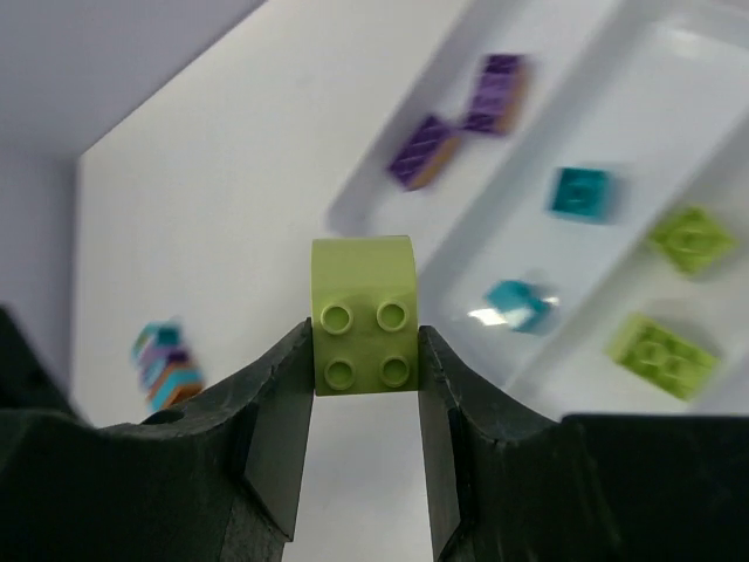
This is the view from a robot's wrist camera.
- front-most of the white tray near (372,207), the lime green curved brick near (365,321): the lime green curved brick
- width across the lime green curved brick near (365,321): 3.0 centimeters
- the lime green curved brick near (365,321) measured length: 4.6 centimeters
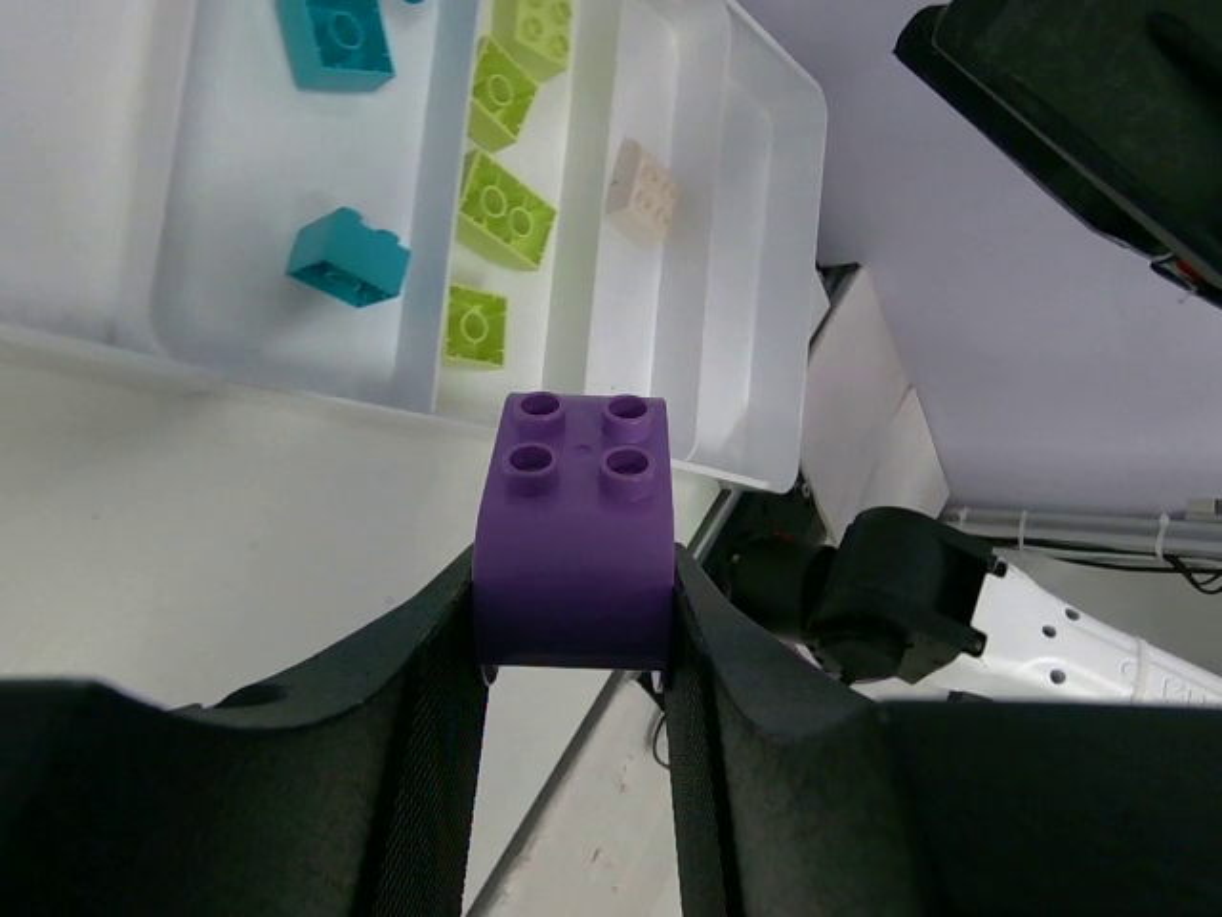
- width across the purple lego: 3.1 centimeters
